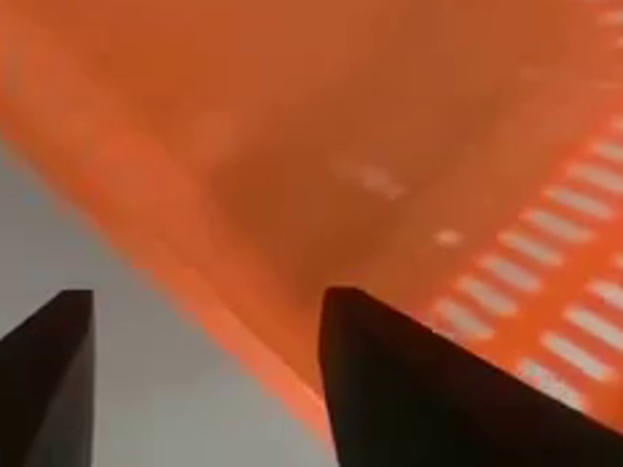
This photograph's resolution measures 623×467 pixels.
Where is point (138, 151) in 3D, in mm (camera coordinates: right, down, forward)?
(-35, -17, 174)

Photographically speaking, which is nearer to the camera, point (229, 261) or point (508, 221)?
point (229, 261)

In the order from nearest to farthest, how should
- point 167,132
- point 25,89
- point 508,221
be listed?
point 25,89, point 167,132, point 508,221

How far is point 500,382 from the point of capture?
3.40 inches

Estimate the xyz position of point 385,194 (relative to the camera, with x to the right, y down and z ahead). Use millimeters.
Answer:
(15, -9, 201)

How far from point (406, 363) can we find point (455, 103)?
123 mm

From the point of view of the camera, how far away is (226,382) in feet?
0.656

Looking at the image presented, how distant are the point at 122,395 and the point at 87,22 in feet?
0.265

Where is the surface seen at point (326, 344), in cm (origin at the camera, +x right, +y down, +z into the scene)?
(0.1, 1.3, 11.0)

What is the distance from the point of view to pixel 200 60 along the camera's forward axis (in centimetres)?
17.6

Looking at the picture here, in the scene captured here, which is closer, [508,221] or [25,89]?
[25,89]

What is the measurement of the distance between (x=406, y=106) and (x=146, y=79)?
0.059 m

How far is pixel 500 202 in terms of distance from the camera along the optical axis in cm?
21.1

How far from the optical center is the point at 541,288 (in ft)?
0.659

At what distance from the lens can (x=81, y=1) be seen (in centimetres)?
16.4

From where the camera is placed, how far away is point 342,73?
190 millimetres

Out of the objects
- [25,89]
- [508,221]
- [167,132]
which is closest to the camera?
[25,89]

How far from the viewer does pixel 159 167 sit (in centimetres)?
17.8

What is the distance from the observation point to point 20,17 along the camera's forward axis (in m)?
0.159

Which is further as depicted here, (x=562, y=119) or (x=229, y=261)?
(x=562, y=119)

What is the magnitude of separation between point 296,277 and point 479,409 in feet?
0.394
